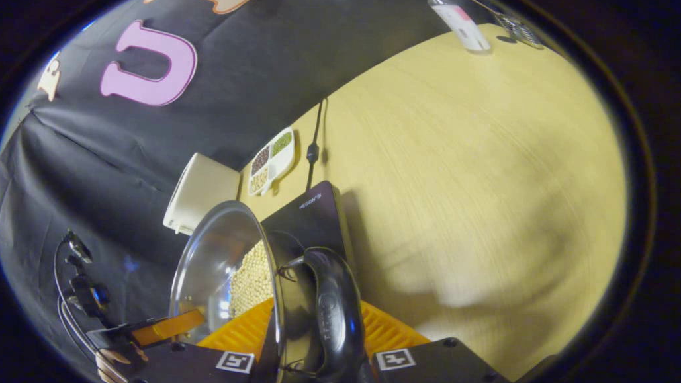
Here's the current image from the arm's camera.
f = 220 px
(1) Give the depth of the point at (472, 157) relative to the camera.
Solution: 20.4cm
(2) Who's closer to the camera, the point at (344, 94) or the point at (346, 244)?
Solution: The point at (346, 244)
(3) does the point at (456, 181) sit further than 8.5cm away from the lens
True or false?
Solution: True
(4) Which is the closer of the two, the point at (192, 178) or the point at (457, 77)?
Solution: The point at (457, 77)
(5) Tell me how far it is between the point at (457, 77) and the point at (472, 157).
Solution: 19.0cm
(6) distance from camera to the point at (400, 169)?
Solution: 26.2cm
